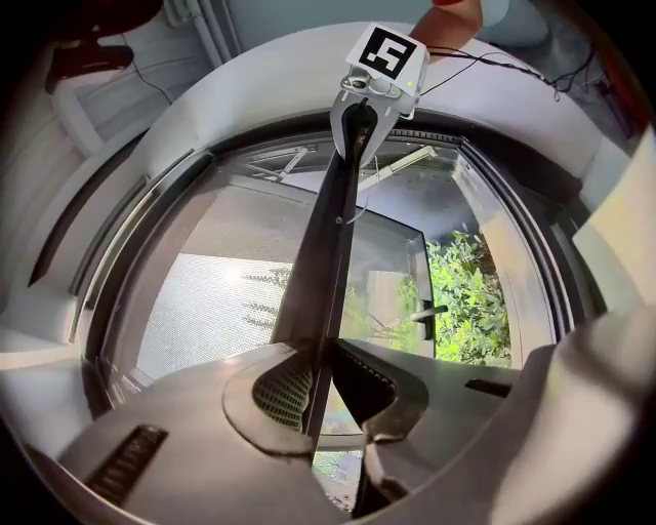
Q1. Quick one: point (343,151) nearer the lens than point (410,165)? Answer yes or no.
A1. yes

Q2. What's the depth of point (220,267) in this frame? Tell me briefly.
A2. Approximately 13.7 inches.

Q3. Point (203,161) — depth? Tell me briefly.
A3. About 15.0 inches from the camera.

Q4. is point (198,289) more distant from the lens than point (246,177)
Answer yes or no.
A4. no

